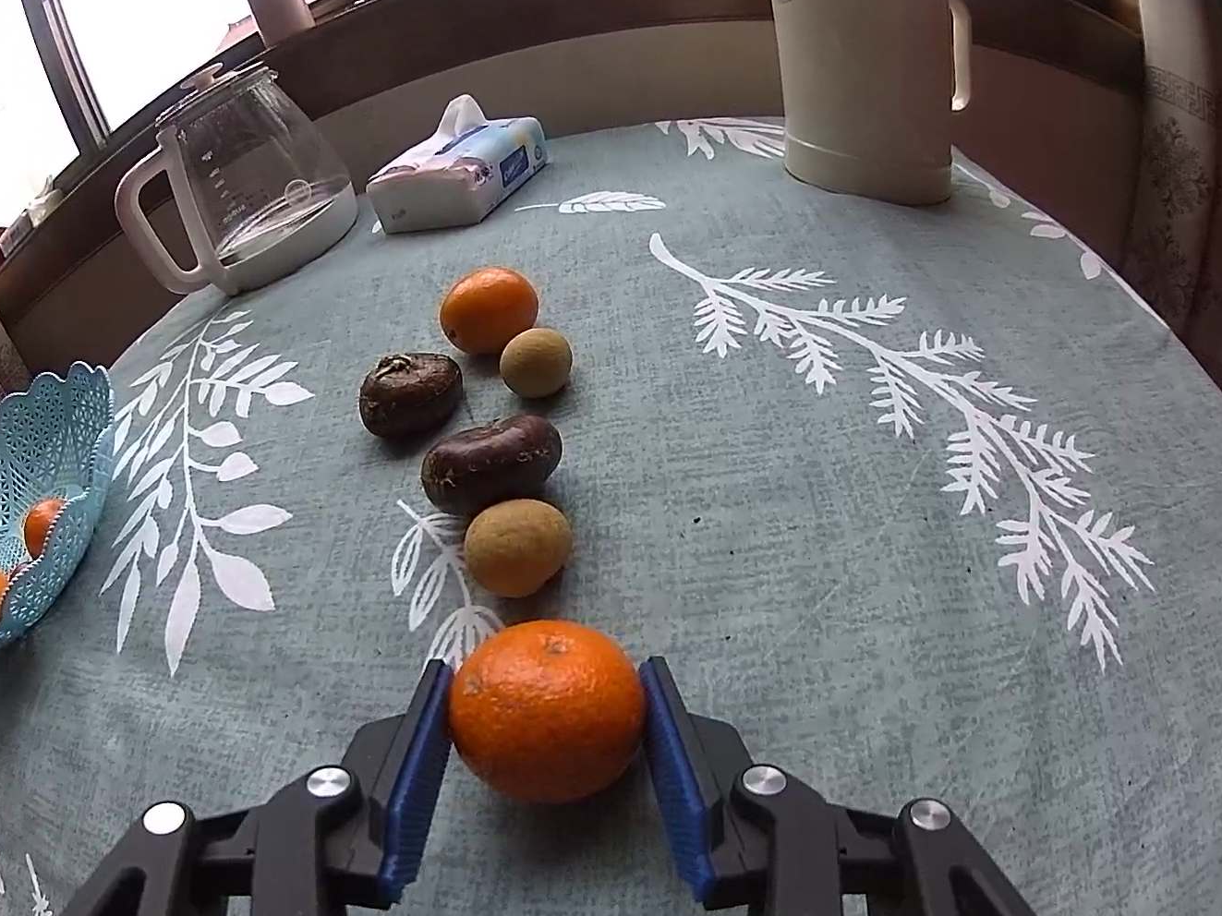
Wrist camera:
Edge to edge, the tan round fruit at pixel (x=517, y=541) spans 28 mm.
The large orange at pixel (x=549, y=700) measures 37 mm across.
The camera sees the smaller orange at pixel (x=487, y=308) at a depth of 222 mm.
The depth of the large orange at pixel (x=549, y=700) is 99 mm.
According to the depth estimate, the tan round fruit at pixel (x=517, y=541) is 144 mm from the camera.
